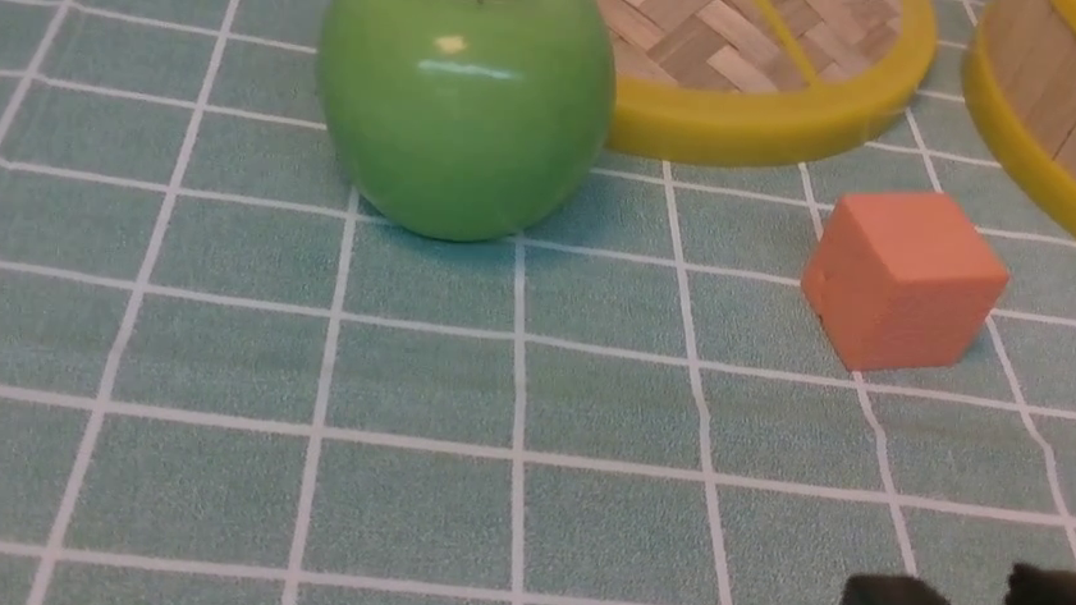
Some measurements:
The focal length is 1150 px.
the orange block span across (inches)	2.2
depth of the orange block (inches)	12.0
